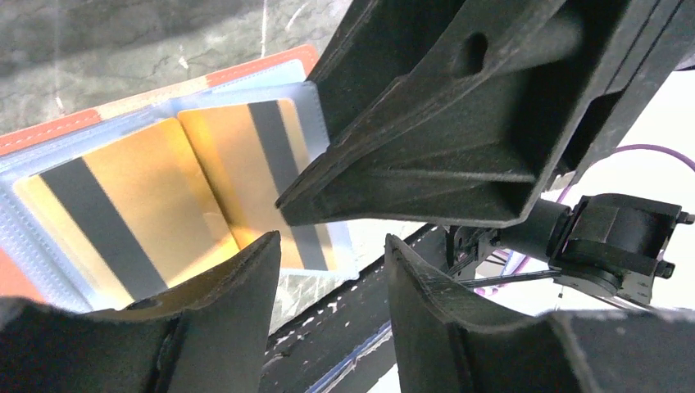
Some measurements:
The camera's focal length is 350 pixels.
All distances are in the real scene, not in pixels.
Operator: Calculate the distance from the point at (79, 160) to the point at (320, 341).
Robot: They're about 19.3 centimeters apart.
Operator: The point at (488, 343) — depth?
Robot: It's about 4.5 centimeters away.
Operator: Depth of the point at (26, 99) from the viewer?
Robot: Depth: 12.0 centimeters.
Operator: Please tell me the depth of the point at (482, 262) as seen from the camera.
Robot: The point at (482, 262) sits about 39.1 centimeters away.
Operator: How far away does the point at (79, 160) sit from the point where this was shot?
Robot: I'd say 11.8 centimeters.
